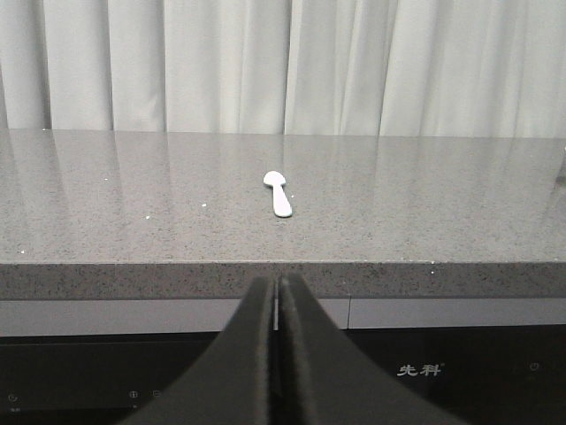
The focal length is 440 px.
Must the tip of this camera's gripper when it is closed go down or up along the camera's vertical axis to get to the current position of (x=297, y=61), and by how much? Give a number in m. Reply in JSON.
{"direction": "up", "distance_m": 0.325}

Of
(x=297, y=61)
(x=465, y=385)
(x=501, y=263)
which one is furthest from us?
(x=297, y=61)

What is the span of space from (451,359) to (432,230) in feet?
0.476

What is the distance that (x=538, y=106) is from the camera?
1.060 metres

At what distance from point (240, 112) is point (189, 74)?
0.451ft

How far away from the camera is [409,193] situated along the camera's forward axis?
2.094 feet

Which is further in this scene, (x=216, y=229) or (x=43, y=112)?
(x=43, y=112)

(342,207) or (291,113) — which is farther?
(291,113)

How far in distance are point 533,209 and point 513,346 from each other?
7.53 inches

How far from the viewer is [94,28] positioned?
3.086 feet

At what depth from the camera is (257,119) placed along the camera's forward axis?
102.3 cm

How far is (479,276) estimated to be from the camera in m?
0.446

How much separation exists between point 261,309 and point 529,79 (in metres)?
1.166

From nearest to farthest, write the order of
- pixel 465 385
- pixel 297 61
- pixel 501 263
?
pixel 501 263
pixel 465 385
pixel 297 61

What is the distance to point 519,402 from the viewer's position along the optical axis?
0.526 metres

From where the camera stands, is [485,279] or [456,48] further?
[456,48]

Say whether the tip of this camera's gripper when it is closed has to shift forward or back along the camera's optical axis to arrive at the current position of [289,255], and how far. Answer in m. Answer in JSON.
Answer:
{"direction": "forward", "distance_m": 0.322}

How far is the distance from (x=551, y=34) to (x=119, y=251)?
1.060 meters

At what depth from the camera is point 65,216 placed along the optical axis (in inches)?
20.51

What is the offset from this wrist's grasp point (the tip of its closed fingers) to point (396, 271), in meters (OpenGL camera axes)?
(0.123, -0.046, -0.319)

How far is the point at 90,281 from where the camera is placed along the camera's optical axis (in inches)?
16.70

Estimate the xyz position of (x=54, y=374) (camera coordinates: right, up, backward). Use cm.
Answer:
(-22.8, -18.7, -46.4)

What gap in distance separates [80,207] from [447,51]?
86.6 cm

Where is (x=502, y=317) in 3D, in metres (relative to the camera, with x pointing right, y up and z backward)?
(0.249, -0.132, -0.480)

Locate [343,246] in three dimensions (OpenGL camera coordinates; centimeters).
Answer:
(7.5, -5.4, -46.3)

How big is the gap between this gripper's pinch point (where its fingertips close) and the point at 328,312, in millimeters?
364

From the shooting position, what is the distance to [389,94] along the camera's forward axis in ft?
3.329
